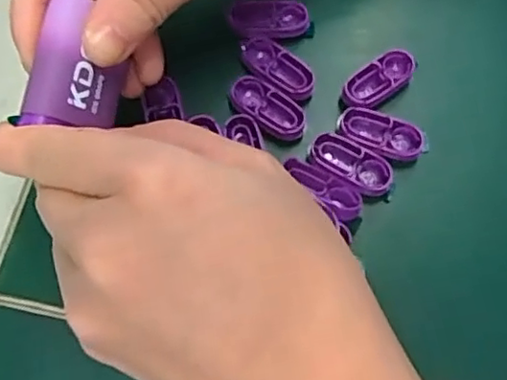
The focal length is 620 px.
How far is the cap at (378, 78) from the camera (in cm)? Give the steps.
Edge pixels: (343, 108), (413, 55)
True span ≈ 3.6 cm
Span in pixels = sqrt((413 - 343)^2 + (108 - 55)^2) = 88 px
Depth = focal length * true span / span in pixels = 620 * 3.6 / 88 = 25.4 cm
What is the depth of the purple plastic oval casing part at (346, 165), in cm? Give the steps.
Edge pixels: (315, 138), (391, 190)
True span ≈ 3.6 cm
Span in pixels = sqrt((391 - 315)^2 + (190 - 138)^2) = 92 px
Depth = focal length * true span / span in pixels = 620 * 3.6 / 92 = 24.3 cm
